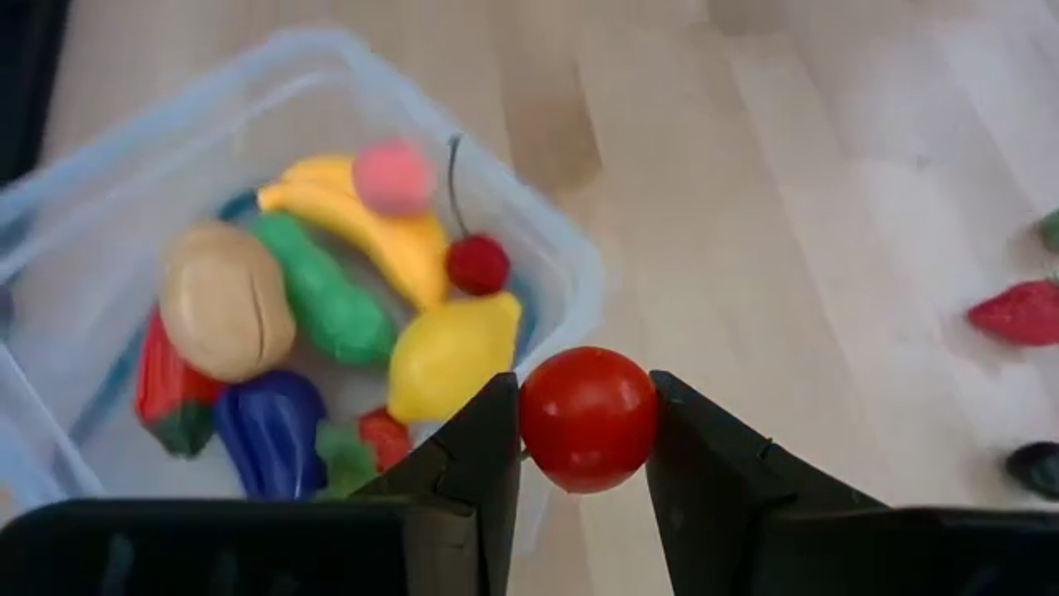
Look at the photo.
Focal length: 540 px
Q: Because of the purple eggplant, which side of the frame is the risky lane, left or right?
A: left
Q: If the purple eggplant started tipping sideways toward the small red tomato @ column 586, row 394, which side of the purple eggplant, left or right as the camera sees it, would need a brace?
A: right
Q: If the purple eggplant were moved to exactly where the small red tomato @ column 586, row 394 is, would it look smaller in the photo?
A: no
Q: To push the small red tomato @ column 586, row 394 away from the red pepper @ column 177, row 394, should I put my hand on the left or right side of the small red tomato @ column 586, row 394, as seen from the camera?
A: left
